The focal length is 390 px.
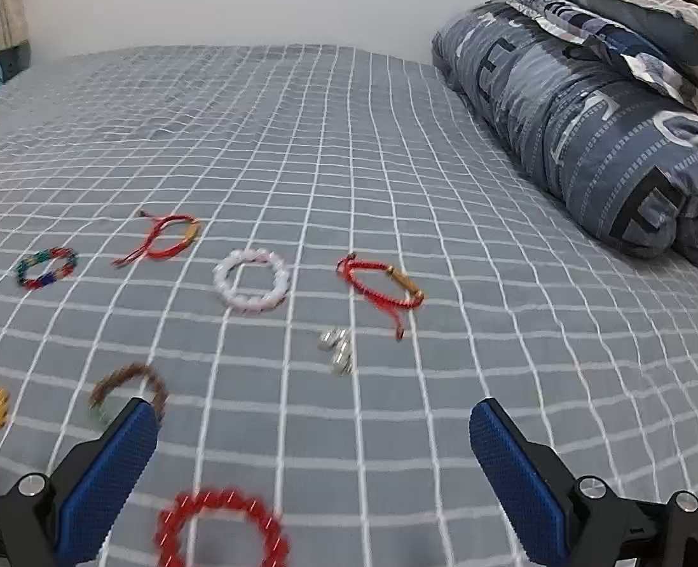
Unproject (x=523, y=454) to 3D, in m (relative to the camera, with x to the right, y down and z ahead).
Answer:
(0.043, 0.041, 0.082)

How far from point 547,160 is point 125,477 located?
2.232 ft

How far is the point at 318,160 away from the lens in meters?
0.57

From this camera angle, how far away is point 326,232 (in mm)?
406

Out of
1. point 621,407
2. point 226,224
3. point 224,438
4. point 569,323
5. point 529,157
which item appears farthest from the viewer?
point 529,157

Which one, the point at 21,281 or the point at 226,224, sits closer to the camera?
the point at 21,281

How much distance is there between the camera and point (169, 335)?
268mm

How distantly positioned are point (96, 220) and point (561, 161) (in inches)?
25.33

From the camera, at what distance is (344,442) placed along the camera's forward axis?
0.23 metres

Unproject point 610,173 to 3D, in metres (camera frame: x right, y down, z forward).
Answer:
(0.352, -0.147, 0.424)

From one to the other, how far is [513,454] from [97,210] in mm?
476

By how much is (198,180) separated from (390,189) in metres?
0.25

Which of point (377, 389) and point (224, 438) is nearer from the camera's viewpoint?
point (224, 438)

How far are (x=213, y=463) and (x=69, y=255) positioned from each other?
0.26 meters

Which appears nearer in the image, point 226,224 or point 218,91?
point 226,224

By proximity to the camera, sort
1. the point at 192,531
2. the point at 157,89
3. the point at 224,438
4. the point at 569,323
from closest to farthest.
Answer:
1. the point at 192,531
2. the point at 224,438
3. the point at 569,323
4. the point at 157,89

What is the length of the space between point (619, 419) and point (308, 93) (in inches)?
32.88

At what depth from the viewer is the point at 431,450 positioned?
23.5 centimetres

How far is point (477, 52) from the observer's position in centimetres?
74.7

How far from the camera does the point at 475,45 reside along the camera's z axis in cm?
76.2

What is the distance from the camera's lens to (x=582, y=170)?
47.7 centimetres

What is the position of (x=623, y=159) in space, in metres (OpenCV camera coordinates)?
(0.360, -0.162, 0.400)

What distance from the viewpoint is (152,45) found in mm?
963
